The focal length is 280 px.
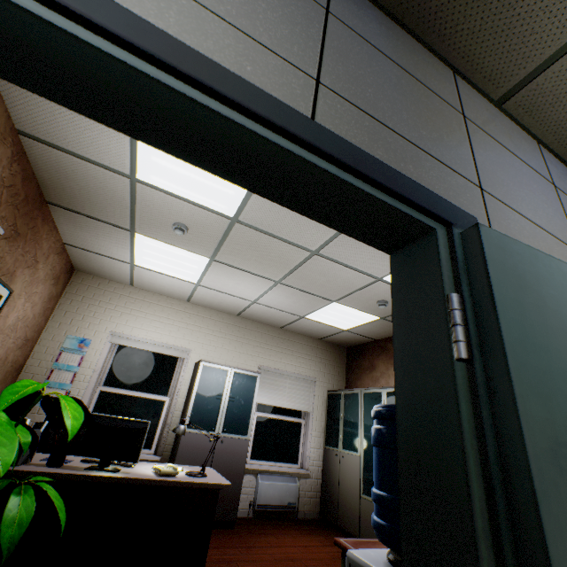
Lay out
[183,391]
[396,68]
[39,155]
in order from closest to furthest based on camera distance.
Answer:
1. [396,68]
2. [39,155]
3. [183,391]

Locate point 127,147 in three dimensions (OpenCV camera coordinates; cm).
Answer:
(-129, -112, 234)

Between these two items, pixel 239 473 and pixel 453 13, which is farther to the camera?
pixel 239 473

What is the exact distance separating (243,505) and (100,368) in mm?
3254

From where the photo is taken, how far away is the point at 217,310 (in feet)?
18.7

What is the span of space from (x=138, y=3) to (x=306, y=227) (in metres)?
2.35

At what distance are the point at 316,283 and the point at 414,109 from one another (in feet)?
9.79

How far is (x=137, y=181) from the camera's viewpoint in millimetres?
2697

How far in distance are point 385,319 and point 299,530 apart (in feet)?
11.9

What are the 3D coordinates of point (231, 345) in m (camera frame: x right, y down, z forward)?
(-1.02, 1.21, 5.58)

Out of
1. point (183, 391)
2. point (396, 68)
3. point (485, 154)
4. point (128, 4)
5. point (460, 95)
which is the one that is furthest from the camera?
point (183, 391)

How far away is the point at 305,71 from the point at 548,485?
4.01 ft

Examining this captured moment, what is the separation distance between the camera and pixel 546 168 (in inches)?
68.6

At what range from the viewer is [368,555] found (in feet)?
3.31

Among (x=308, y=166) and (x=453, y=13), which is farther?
(x=453, y=13)

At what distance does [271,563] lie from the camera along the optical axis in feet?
10.7

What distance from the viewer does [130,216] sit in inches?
126

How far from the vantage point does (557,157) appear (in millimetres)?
1934

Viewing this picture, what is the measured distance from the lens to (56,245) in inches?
149

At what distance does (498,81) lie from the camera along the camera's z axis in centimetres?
158

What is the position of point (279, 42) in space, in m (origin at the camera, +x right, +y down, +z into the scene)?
(-0.01, -0.76, 0.89)

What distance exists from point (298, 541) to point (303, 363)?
113 inches

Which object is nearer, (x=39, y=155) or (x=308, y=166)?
(x=308, y=166)
